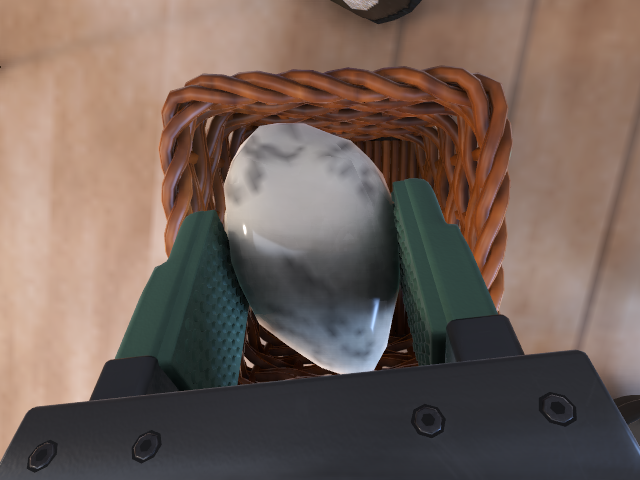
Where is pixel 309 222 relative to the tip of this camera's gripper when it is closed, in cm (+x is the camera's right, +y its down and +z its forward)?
(-0.1, -0.5, -2.2)

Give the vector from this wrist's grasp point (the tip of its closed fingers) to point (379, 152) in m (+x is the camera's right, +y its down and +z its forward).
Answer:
(0.078, -0.113, 0.390)

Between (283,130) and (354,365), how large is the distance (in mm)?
77

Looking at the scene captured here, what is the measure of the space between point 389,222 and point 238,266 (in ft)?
0.150

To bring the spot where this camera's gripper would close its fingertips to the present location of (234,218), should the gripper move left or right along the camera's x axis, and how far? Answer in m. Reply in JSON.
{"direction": "left", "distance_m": 0.022}

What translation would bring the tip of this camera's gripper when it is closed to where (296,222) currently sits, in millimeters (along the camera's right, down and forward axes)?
(-4, -5, -22)

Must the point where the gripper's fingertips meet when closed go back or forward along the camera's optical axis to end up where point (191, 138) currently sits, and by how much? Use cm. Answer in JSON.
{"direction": "forward", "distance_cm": 18.4}

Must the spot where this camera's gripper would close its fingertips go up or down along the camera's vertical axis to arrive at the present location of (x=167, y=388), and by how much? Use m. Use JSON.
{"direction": "down", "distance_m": 0.031}

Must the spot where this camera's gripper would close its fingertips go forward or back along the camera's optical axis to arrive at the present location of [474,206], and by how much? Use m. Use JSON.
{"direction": "forward", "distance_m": 0.192}

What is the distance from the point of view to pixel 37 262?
596 millimetres

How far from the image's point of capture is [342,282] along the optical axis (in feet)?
0.375

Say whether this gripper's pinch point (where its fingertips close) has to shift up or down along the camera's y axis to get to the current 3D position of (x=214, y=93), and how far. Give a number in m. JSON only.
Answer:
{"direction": "up", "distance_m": 0.107}

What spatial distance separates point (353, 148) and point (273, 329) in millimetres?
61

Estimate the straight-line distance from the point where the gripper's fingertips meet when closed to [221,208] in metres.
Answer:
0.279

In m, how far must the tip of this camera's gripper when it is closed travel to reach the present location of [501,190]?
0.210

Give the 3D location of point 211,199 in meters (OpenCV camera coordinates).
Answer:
(-0.103, -0.038, 0.384)

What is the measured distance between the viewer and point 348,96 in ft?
0.949

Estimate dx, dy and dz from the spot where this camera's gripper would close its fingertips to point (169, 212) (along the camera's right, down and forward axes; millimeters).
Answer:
(-115, -22, 185)

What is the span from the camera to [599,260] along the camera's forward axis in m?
0.530

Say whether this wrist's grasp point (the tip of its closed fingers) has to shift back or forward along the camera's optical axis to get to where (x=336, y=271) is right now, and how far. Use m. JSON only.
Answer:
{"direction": "back", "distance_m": 0.019}
